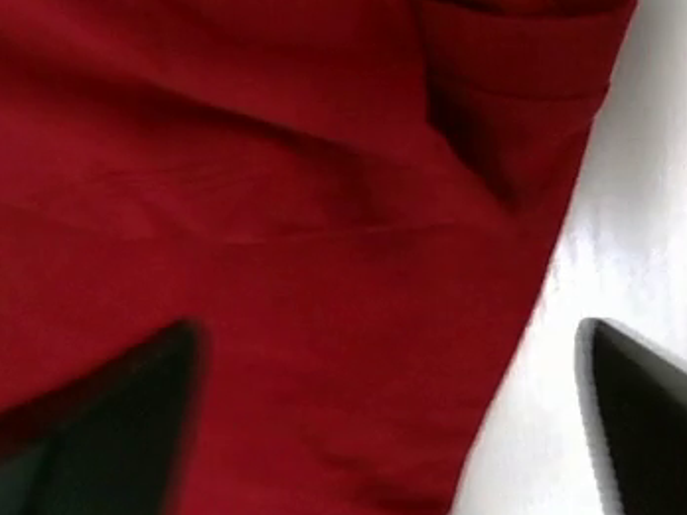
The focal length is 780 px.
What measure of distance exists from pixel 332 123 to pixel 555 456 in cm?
12.3

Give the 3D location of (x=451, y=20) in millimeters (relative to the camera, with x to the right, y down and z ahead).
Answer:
(25, -55, 177)

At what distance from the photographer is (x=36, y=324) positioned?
10.92 inches

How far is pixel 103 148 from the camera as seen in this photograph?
233 millimetres

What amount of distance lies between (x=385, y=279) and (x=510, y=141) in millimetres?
56

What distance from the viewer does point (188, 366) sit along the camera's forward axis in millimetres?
143

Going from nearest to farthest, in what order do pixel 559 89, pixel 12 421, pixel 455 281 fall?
pixel 12 421 < pixel 559 89 < pixel 455 281

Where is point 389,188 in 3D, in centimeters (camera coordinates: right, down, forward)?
(1.2, -1.9, 20.7)

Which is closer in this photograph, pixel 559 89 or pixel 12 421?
pixel 12 421

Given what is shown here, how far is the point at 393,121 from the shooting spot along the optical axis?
0.19 m

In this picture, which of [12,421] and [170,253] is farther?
[170,253]

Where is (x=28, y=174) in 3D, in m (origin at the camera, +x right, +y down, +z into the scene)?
(-0.097, -0.026, 0.246)

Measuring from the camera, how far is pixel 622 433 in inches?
4.73

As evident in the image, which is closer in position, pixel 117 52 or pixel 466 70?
pixel 466 70

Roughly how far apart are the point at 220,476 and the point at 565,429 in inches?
4.63

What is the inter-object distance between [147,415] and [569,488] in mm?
162

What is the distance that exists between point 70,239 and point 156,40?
77 millimetres

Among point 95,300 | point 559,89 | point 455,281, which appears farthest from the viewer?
point 95,300

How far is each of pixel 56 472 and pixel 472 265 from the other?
139 mm

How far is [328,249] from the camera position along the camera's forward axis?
22.1cm

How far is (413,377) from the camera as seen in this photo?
231 mm

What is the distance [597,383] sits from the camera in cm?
13.6

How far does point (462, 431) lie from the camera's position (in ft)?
0.77
